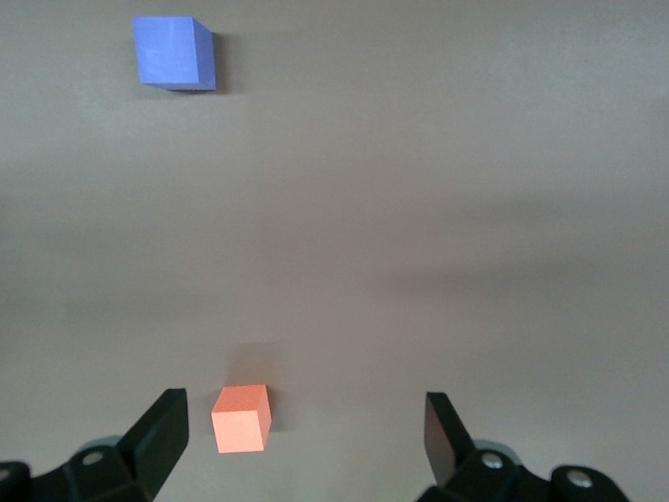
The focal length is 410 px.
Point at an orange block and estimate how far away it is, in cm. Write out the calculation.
Location: (241, 419)
Endpoints: (239, 386), (243, 452)
Span in pixels = √((243 − 239)² + (452 − 386)²) = 66 px
Real span ≈ 8.4 cm
Distance from the camera = focal length × real span ÷ span in pixels = 410 × 8.4 ÷ 66 = 52.2 cm
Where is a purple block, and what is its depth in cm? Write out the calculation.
Location: (175, 50)
Endpoints: (136, 53), (213, 53)
Span in pixels = 213 − 136 = 77 px
Real span ≈ 7.9 cm
Distance from the camera = focal length × real span ÷ span in pixels = 410 × 7.9 ÷ 77 = 42.1 cm
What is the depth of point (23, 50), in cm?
45.1
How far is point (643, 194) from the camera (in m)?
0.496
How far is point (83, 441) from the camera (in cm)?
59.8
